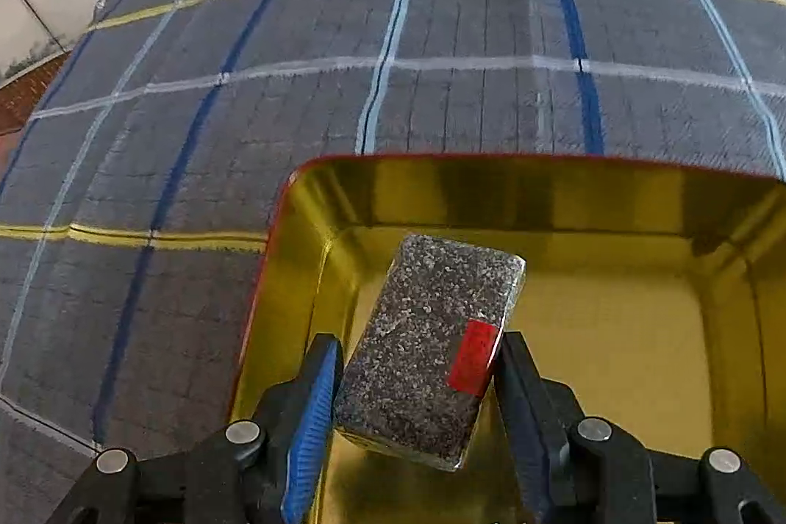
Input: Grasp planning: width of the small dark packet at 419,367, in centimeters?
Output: 3.1
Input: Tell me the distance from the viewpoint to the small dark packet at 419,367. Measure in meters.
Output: 0.101
